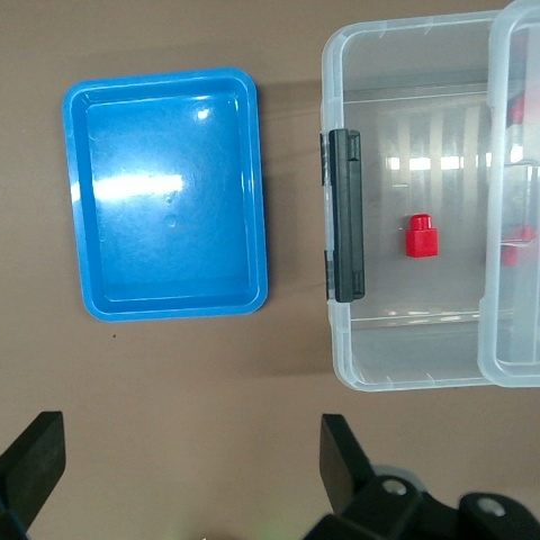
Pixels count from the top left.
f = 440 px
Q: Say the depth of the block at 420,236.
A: 23.0 in
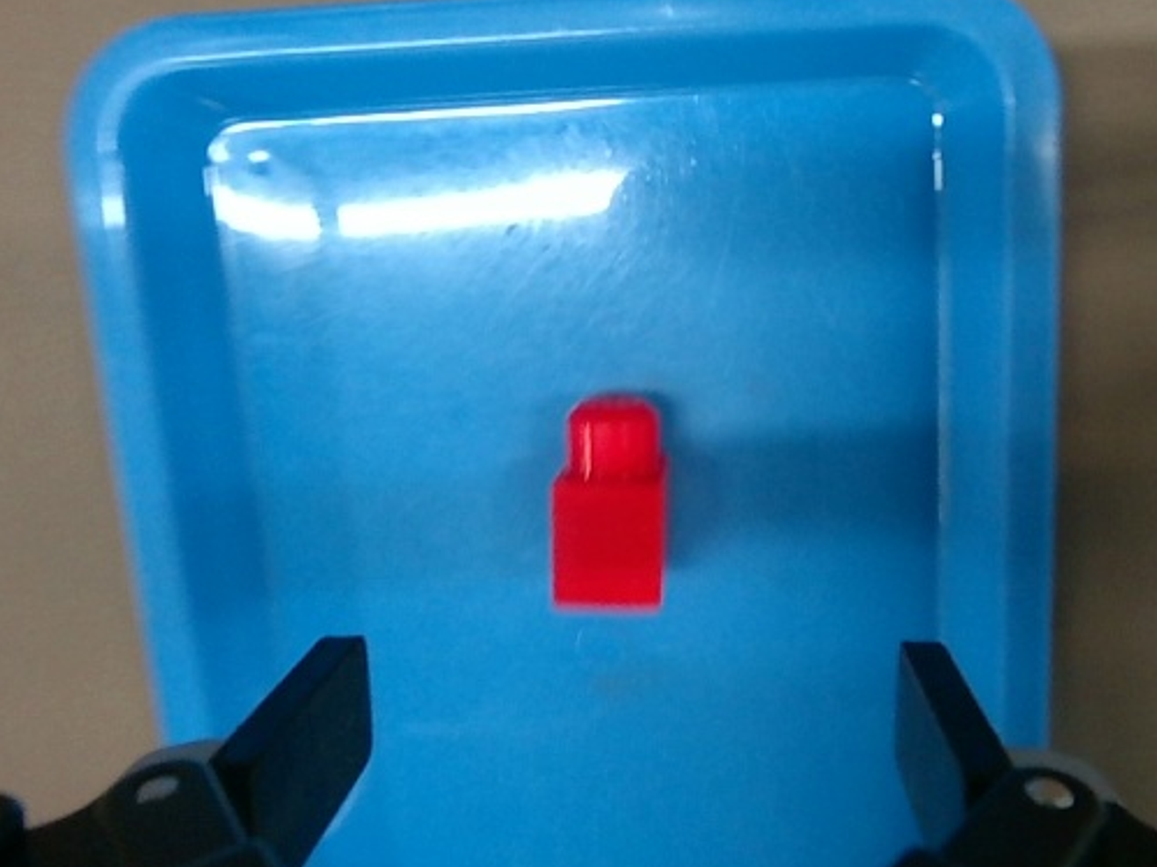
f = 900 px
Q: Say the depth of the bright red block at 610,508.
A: 9.7 in
